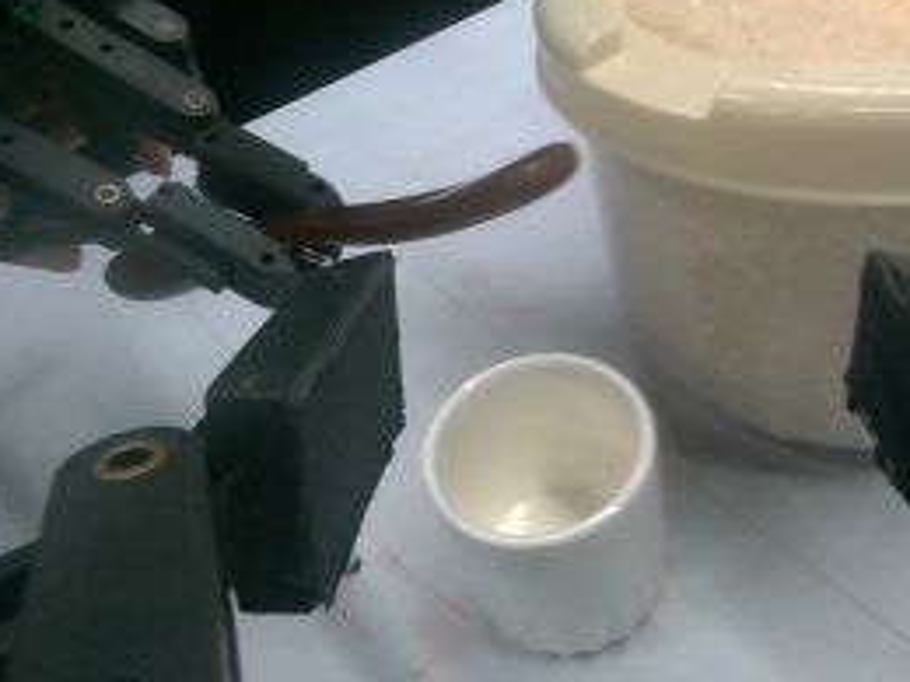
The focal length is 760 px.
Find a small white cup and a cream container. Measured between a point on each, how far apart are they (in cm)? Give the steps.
Small white cup: pixel (540, 438), depth ≈ 24.4 cm
Cream container: pixel (810, 138), depth ≈ 16.2 cm
Gap across the image ≈ 10.2 cm
Depth gap = 24.4 - 16.2 = 8.2 cm
Total distance = sqrt(gap across the image^2 + depth gap^2) = sqrt(10.2^2 + 8.2^2) = 13.1 cm
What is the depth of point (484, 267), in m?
0.376
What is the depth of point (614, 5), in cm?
22.2
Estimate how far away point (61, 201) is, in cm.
16.2
